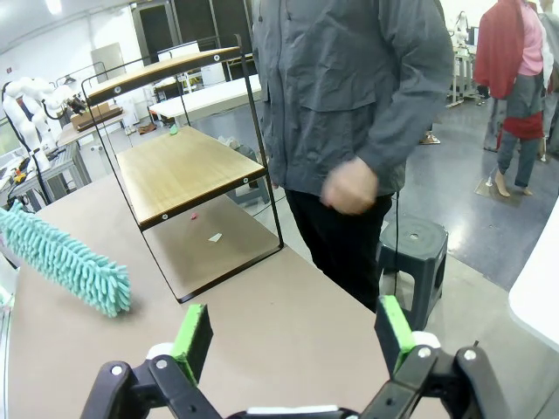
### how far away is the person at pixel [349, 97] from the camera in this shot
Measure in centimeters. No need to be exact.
Close to 54 cm.

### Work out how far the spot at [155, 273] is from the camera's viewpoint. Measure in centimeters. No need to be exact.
Its depth is about 56 cm.

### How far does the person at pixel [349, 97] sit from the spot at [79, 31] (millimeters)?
About 6024 mm apart.

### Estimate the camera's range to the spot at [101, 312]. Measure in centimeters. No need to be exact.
Close to 48 cm.

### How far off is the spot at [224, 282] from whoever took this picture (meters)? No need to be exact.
Looks like 0.51 m.

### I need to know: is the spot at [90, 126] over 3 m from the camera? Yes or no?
no

